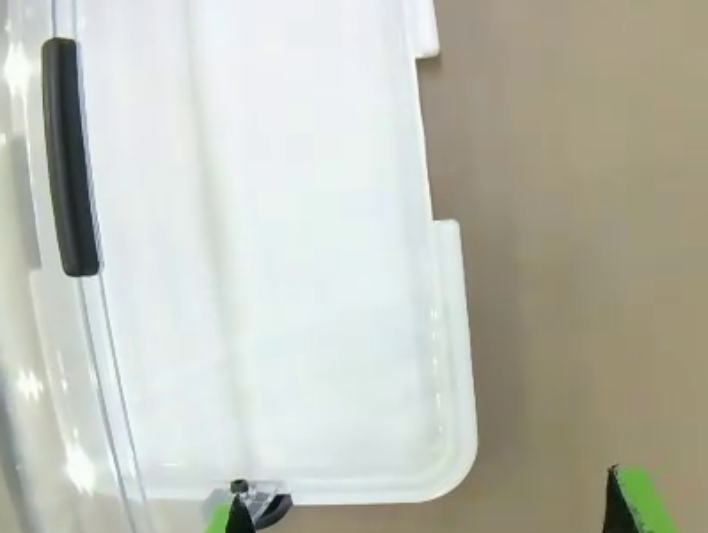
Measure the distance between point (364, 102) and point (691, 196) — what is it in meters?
0.217

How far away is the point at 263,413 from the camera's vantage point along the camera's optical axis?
42.6 cm

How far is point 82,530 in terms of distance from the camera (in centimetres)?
26.5

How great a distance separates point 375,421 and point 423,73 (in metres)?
0.226

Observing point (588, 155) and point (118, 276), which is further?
point (118, 276)

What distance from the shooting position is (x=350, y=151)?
39.9 centimetres

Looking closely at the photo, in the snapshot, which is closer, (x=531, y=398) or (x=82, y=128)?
(x=82, y=128)

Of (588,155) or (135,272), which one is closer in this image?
(588,155)

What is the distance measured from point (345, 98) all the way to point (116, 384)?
0.855ft

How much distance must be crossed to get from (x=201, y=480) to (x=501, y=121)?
318 mm

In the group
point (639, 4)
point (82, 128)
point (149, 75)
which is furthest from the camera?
point (149, 75)

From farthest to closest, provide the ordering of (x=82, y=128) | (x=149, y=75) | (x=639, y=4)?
(x=149, y=75) > (x=639, y=4) > (x=82, y=128)

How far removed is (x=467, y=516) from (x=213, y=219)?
26.8 centimetres

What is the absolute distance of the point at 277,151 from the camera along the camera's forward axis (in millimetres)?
406

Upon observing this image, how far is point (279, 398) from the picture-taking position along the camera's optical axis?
423mm

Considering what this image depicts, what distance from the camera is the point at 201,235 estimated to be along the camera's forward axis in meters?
0.422

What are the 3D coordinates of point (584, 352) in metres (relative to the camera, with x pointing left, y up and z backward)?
(-0.149, -0.054, -0.396)

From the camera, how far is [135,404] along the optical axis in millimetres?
446

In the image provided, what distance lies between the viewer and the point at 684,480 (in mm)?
393

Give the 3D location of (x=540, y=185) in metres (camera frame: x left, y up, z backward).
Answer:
(-0.116, 0.051, -0.388)

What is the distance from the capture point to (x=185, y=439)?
17.30 inches

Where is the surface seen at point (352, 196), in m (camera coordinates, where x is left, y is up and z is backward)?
(0.001, 0.044, -0.403)

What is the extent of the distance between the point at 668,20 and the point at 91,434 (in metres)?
0.404
